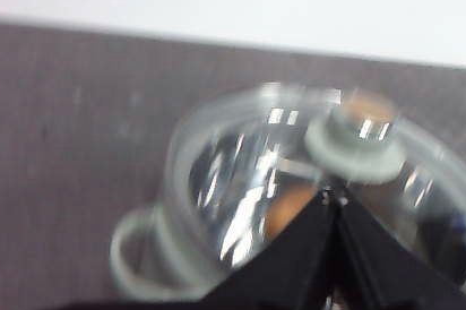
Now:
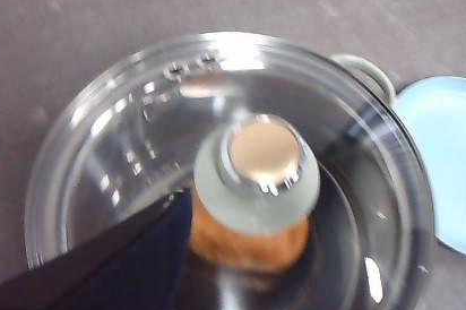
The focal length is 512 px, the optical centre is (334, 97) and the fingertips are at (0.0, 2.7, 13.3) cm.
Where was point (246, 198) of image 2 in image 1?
[347, 144]
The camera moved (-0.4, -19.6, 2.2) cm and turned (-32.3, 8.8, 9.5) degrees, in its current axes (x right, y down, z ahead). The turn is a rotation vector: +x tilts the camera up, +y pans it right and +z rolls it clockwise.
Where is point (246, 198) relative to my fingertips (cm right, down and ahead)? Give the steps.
Match in image 1: (347, 144)
Lens distortion: small
Corrected for the turn = (347, 144) rotated by (32.3, -8.8, -9.5) degrees = (245, -160)
Parallax in y = -160 − 198 = -358 px
Pixels from centre = -160 − 97 = -257 px
Depth = (focal length × move down − pixels from centre × move ahead) / parallax = (512 × (-19.6) − (-257) × 2.2) / (-358) = (-10035.2 − (-565.4)) / (-358) = -9469.8 / (-358) = 26.5 cm
Right of the camera = (x − centre x) × depth / focal length = (246 − 334) × 26.5 / 512 = -4.6 cm
Down from the camera = (y − centre y) × depth / focal length = (198 − 97) × 26.5 / 512 = 5.2 cm
From the fingertips = (right, down, depth) − fingertips = (-4.6, 5.2, 26.5) − (0.0, 2.7, 13.3) = (-4.6, 2.5, 13.2) cm
Between the fingers? no
